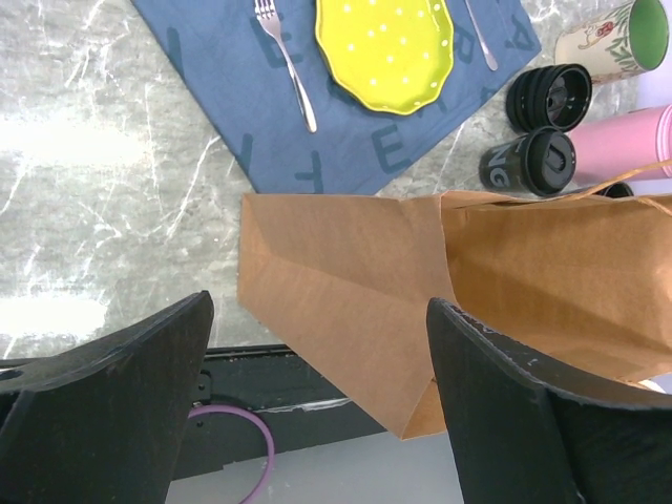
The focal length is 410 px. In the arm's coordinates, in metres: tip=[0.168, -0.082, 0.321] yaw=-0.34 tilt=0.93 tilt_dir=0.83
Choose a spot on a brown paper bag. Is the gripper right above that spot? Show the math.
Brown paper bag: at (360, 254)
Where the gripper would land: (191, 255)
Error right in the image ≈ 0.065 m
Error up in the image ≈ 0.012 m
Image right, in the arm's axes = (cos(yaw), sin(yaw)) = (cos(-0.34), sin(-0.34)) = (0.943, -0.333)
Image up, in the arm's axes = (-sin(yaw), cos(yaw)) = (0.333, 0.943)
Move = error right × image right + error up × image up = 0.065 × (0.943, -0.333) + 0.012 × (0.333, 0.943) = (0.065, -0.010) m
New position = tip + move = (0.168, -0.082) + (0.065, -0.010) = (0.233, -0.092) m
Length of the move = √(0.065² + (-0.010)²) = 0.066 m
Lined up (within 0.02 m)? 0.066 ≥ 0.02, so no
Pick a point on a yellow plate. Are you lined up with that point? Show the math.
Yellow plate: at (385, 47)
Where the gripper would land: (191, 255)
Error right in the image ≈ 0.226 m
Error up in the image ≈ 0.253 m
Image right, in the arm's axes = (cos(yaw), sin(yaw)) = (cos(-0.34), sin(-0.34)) = (0.943, -0.333)
Image up, in the arm's axes = (-sin(yaw), cos(yaw)) = (0.333, 0.943)
Move = error right × image right + error up × image up = 0.226 × (0.943, -0.333) + 0.253 × (0.333, 0.943) = (0.297, 0.163) m
New position = tip + move = (0.168, -0.082) + (0.297, 0.163) = (0.465, 0.081) m
Length of the move = √(0.297² + 0.163²) = 0.339 m
Lined up (within 0.02 m)? 0.339 ≥ 0.02, so no
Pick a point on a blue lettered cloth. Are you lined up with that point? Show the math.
Blue lettered cloth: at (229, 63)
Where the gripper would land: (191, 255)
Error right in the image ≈ 0.037 m
Error up in the image ≈ 0.200 m
Image right, in the arm's axes = (cos(yaw), sin(yaw)) = (cos(-0.34), sin(-0.34)) = (0.943, -0.333)
Image up, in the arm's axes = (-sin(yaw), cos(yaw)) = (0.333, 0.943)
Move = error right × image right + error up × image up = 0.037 × (0.943, -0.333) + 0.200 × (0.333, 0.943) = (0.101, 0.176) m
New position = tip + move = (0.168, -0.082) + (0.101, 0.176) = (0.269, 0.094) m
Length of the move = √(0.101² + 0.176²) = 0.203 m
Lined up (within 0.02 m)? 0.203 ≥ 0.02, so no
